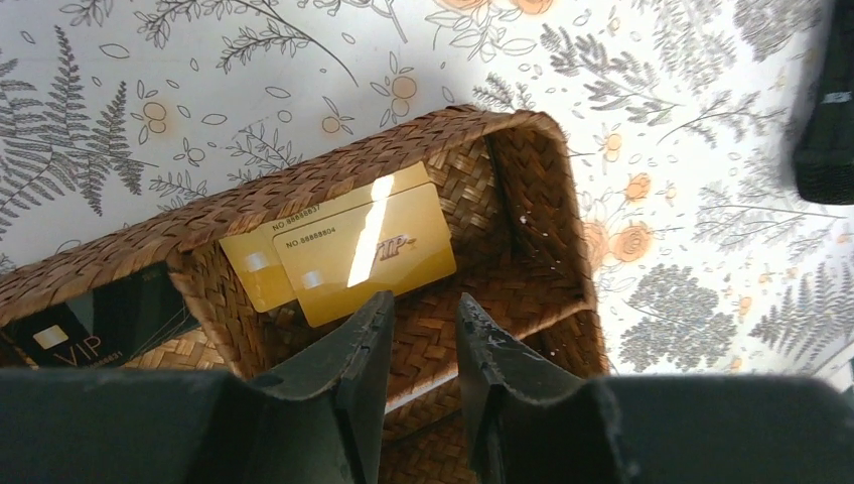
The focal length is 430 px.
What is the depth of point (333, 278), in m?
0.223
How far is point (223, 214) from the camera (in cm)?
16.0
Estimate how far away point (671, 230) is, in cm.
30.7
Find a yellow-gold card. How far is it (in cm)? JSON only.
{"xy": [375, 249], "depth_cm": 22.5}
